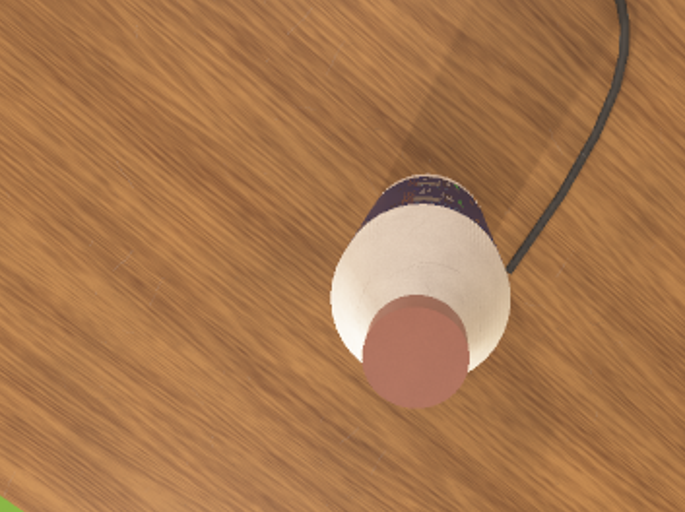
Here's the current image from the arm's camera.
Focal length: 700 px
depth reading for the bottle located at <431, 264>: 8.7 in
the point at <658, 307> depth value: 14.7 in
depth at the point at <63, 183>: 15.8 in
lens-to-point at <412, 148> distance: 14.7 in
the bottle located at <431, 264> ↔ the point at <154, 369> distance: 9.8 in
farther from viewpoint the point at <441, 280> vs the point at <307, 427>: the point at <307, 427>
the point at <377, 187> camera range: 14.9 in
depth at the point at <154, 369>: 16.5 in
